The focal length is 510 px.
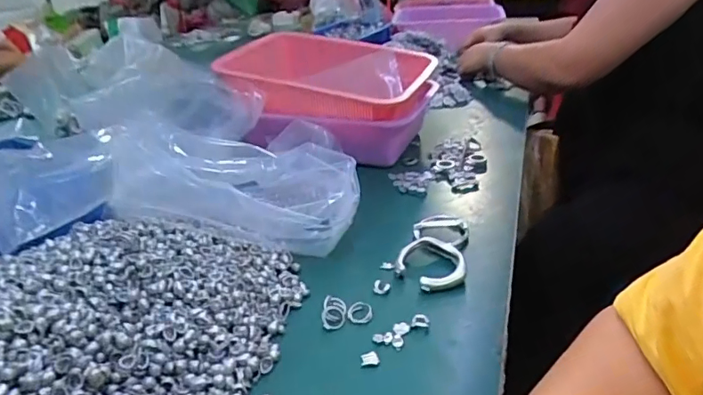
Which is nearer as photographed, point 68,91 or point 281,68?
point 281,68

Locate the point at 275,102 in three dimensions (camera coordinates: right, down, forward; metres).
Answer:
(-0.106, -0.133, 0.712)

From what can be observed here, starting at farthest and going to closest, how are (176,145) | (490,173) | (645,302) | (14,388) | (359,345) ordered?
(490,173), (176,145), (359,345), (14,388), (645,302)

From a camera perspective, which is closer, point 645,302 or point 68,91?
point 645,302

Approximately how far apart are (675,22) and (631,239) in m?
0.359

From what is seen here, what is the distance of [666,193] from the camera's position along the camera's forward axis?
859mm

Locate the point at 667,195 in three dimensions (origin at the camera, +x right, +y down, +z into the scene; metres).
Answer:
(0.535, -0.004, 0.860)

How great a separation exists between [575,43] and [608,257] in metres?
0.383

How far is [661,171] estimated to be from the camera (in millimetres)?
842

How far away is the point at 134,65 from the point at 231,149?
747mm

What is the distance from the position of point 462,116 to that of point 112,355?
645 mm

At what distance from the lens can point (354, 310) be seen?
45.6 cm

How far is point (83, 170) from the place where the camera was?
1.702 feet

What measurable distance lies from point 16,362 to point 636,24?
0.845 meters

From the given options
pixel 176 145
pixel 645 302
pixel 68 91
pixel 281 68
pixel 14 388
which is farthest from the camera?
pixel 68 91

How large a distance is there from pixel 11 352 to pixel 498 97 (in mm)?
811

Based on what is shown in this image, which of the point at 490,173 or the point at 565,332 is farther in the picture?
the point at 565,332

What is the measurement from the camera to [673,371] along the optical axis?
0.872ft

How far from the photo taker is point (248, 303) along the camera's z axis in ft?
1.487

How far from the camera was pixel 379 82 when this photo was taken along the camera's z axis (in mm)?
838

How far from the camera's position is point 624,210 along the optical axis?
0.866m

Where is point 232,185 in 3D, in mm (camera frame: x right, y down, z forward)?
(-128, -13, 550)

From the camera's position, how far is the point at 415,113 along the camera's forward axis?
675mm
